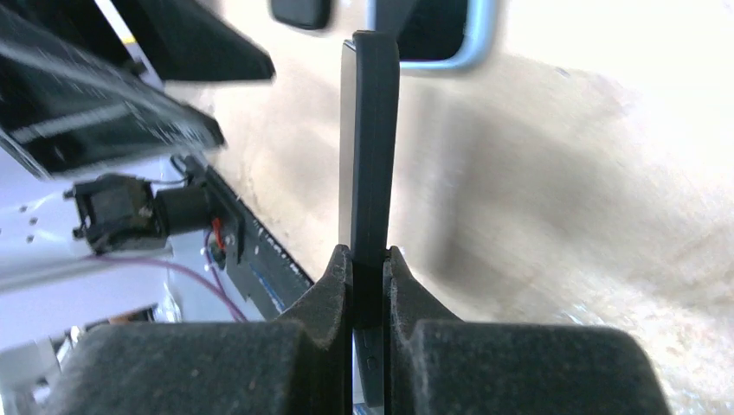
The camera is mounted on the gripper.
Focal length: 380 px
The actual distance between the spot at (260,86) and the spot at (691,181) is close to 33.1 centimeters.
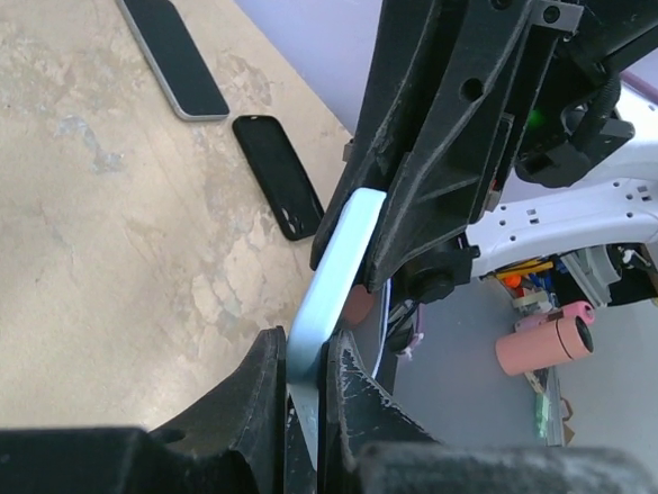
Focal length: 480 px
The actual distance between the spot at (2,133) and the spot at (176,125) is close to 15.7 centimeters.
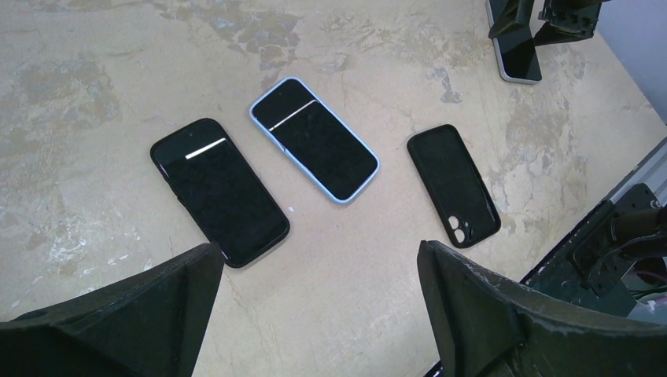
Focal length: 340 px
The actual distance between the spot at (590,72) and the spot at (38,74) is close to 74.8 centimeters.
